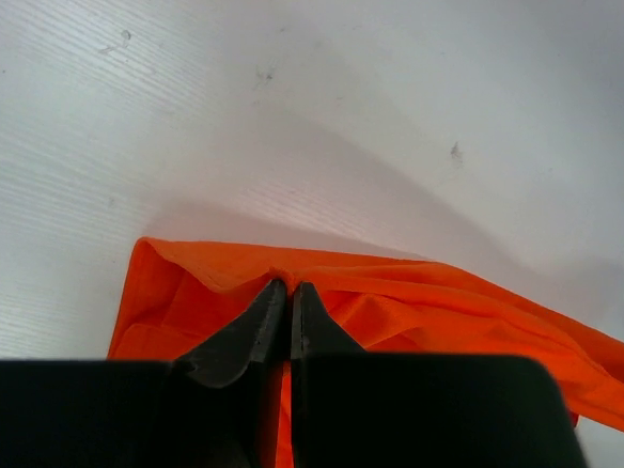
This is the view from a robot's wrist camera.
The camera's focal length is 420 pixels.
depth to the spot at [61, 254] = 26 centimetres
foreground pick, the spot at [591, 447] vs the spot at [461, 364] = the spot at [461, 364]
further back: the spot at [200, 247] or the spot at [447, 94] = the spot at [447, 94]
camera-to-spot at [224, 93] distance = 29 centimetres
depth of the spot at [501, 244] = 44 centimetres
3D distance between the spot at [200, 247] and the spot at [501, 244] = 32 centimetres
